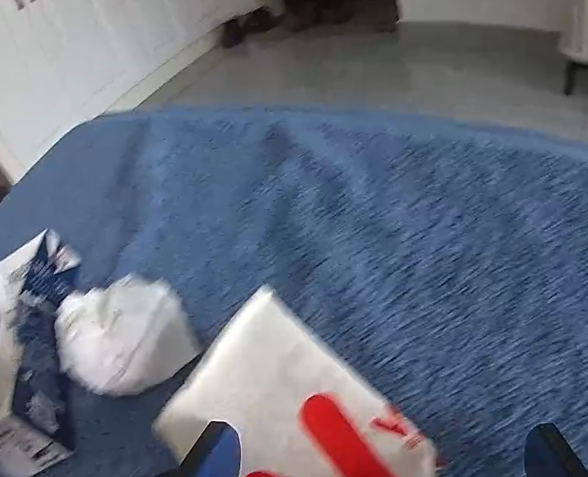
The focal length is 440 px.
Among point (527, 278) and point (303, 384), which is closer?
point (303, 384)

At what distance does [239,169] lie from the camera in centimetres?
24.1

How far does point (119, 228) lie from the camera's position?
0.248 metres

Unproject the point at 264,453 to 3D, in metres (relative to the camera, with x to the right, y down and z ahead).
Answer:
(-0.009, 0.054, 0.103)

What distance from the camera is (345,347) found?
0.142m

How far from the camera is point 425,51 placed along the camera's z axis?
4.446 ft

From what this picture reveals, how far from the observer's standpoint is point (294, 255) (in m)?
0.180

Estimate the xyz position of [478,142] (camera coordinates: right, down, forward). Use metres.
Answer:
(0.085, -0.048, 0.192)

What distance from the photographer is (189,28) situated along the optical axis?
79.45 inches

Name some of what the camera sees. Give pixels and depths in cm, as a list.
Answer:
- white crumpled tissue (124,335): 16.4 cm
- carton (24,381): 15.0 cm

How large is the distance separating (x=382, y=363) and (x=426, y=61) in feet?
4.520

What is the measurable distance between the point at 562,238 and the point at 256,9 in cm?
246.0

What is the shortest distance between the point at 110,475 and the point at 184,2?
2278 millimetres

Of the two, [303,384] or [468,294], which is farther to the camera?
[468,294]

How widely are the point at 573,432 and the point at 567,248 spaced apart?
0.071m

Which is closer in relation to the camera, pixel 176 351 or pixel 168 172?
pixel 176 351

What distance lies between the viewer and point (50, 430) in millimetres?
150

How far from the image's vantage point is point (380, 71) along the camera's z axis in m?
1.346
